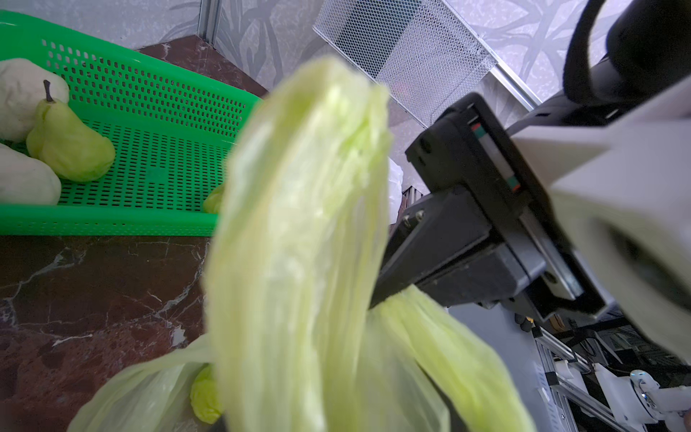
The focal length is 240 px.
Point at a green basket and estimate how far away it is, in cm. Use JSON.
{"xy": [171, 117], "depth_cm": 42.0}
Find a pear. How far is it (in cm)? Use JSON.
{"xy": [68, 146], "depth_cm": 28.2}
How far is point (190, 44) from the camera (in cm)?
58.9
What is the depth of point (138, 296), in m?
0.294
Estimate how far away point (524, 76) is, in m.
0.576
